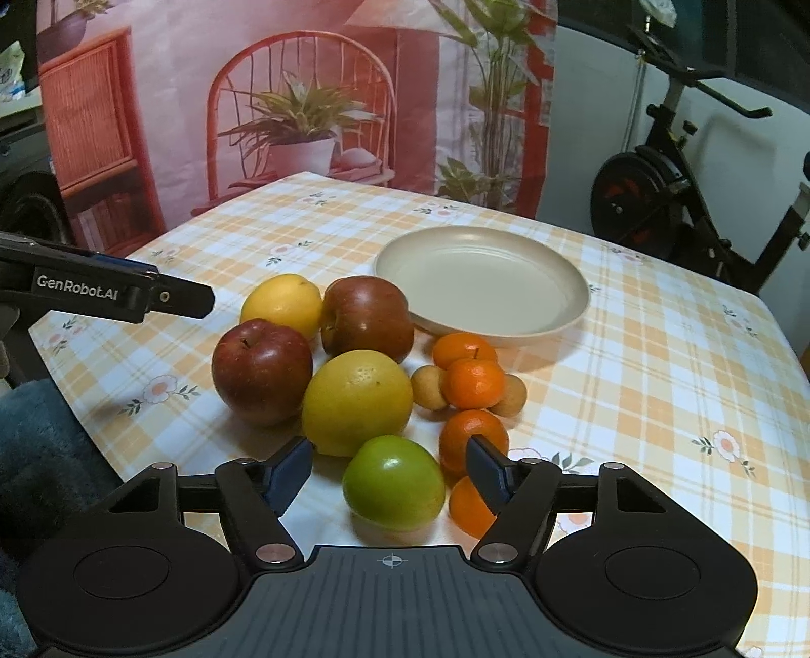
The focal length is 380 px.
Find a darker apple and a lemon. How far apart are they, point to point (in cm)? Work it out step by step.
Darker apple: pixel (259, 362), depth ≈ 19.6 cm
Lemon: pixel (358, 398), depth ≈ 18.7 cm
Offset across the image ≈ 5.7 cm
Depth offset = 19.6 - 18.7 = 0.9 cm
Straight-line distance = √(offset across the image² + depth offset²) = √(5.7² + 0.9²) = 5.8 cm
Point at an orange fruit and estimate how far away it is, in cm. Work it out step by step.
Pixel: (451, 348)
Edges: (432, 353), (489, 345)
Apparent span = √((489 - 432)² + (353 - 345)²) = 58 px
Actual span ≈ 3.8 cm
Depth = focal length × actual span / apparent span = 380 × 3.8 / 58 = 24.9 cm
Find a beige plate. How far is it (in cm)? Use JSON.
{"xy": [493, 284], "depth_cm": 34.8}
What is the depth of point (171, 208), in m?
0.648
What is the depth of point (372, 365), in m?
0.198
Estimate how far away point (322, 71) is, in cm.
60.4
